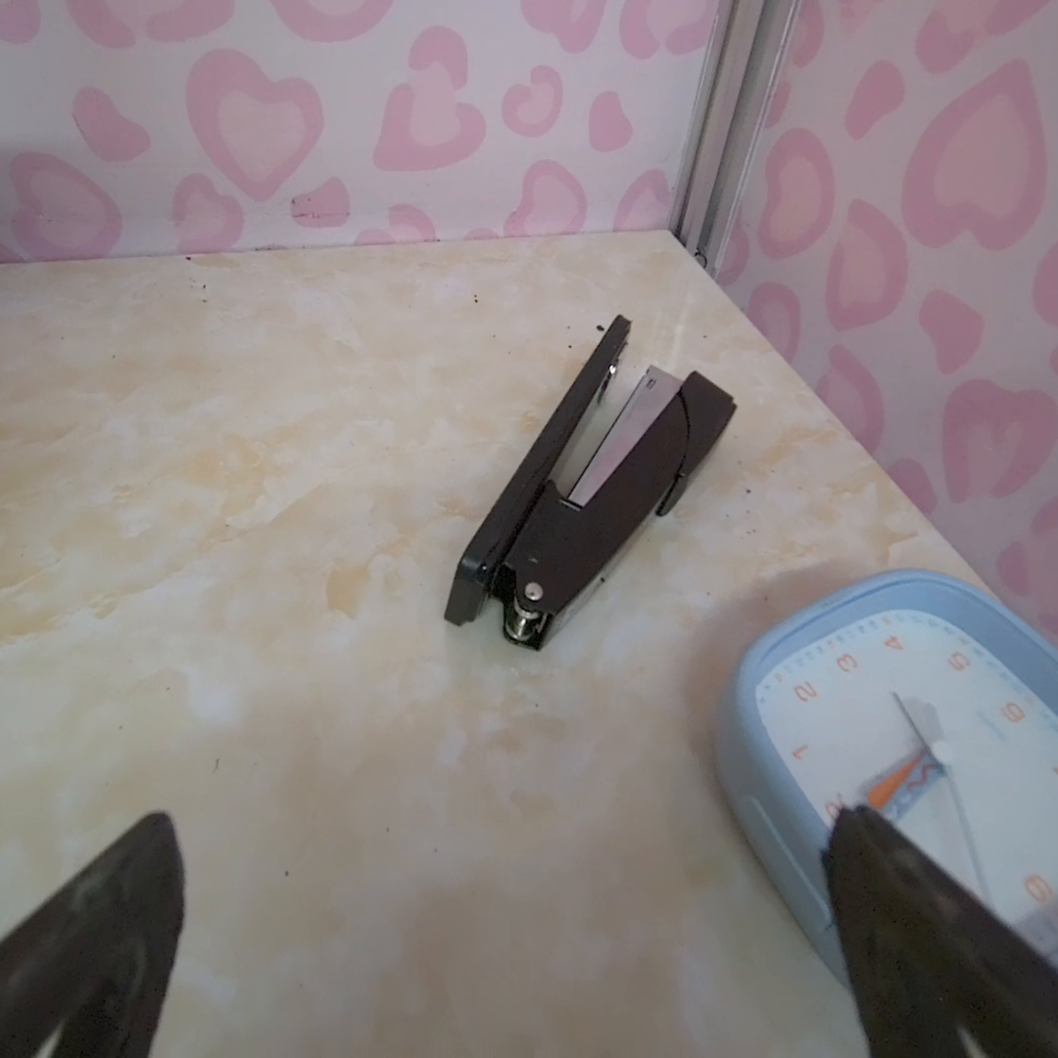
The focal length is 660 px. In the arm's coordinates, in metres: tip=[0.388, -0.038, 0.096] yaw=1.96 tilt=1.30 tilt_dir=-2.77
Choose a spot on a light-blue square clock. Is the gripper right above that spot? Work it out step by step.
Light-blue square clock: at (964, 767)
Going straight down, the gripper lands at: (478, 1003)
Offset right in the picture ~ 0.119 m
Offset up in the picture ~ 0.038 m
Picture right, in the arm's axes = (cos(yaw), sin(yaw)) = (cos(1.96), sin(1.96)) = (-0.379, 0.925)
Picture up, in the arm's axes = (-sin(yaw), cos(yaw)) = (-0.925, -0.379)
Move = offset right * picture right + offset up * picture up = 0.119 * (-0.379, 0.925) + 0.038 * (-0.925, -0.379) = (-0.080, 0.096) m
Target = tip + move = (0.388, -0.038) + (-0.080, 0.096) = (0.308, 0.058) m
Length of the move = sqrt((-0.080)**2 + 0.096**2) = 0.125 m
Lined up (within 0.02 m)? 0.125 >= 0.02, so no
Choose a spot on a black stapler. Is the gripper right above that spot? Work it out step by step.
Black stapler: at (597, 483)
Going straight down, the gripper lands at: (478, 1003)
Offset right in the picture ~ 0.039 m
Offset up in the picture ~ 0.138 m
Picture right, in the arm's axes = (cos(yaw), sin(yaw)) = (cos(1.96), sin(1.96)) = (-0.379, 0.925)
Picture up, in the arm's axes = (-sin(yaw), cos(yaw)) = (-0.925, -0.379)
Move = offset right * picture right + offset up * picture up = 0.039 * (-0.379, 0.925) + 0.138 * (-0.925, -0.379) = (-0.142, -0.016) m
Target = tip + move = (0.388, -0.038) + (-0.142, -0.016) = (0.246, -0.054) m
Length of the move = sqrt((-0.142)**2 + (-0.016)**2) = 0.143 m
Lined up (within 0.02 m)? 0.143 >= 0.02, so no
